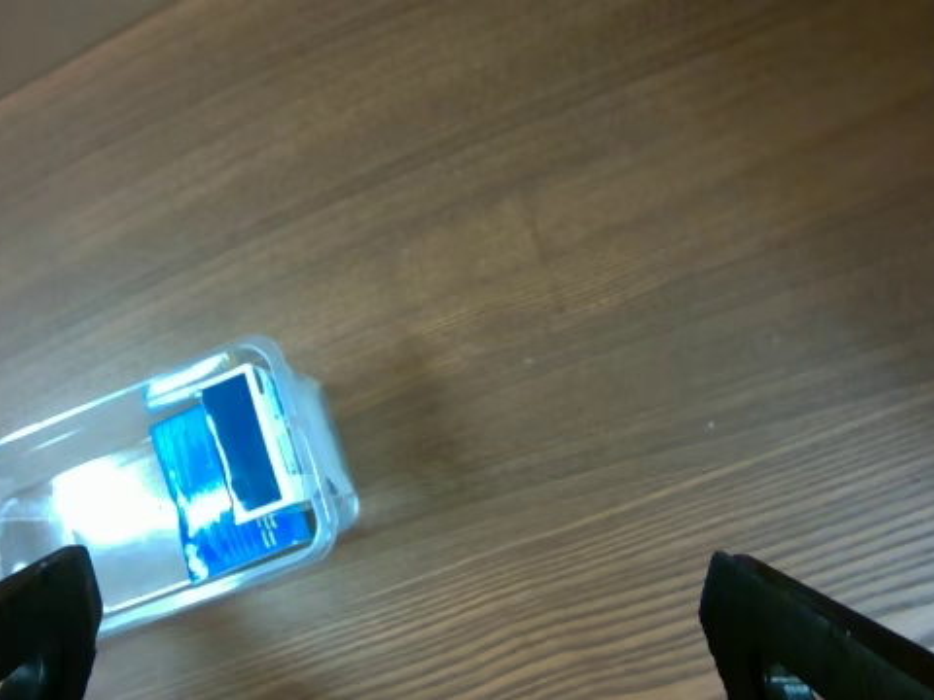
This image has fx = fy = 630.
- Identify whether the container at x=181, y=475 is left or right of the gripper in the image.
- left
- So how far away from us is the container at x=181, y=475 in this picture?
- 41.9 cm
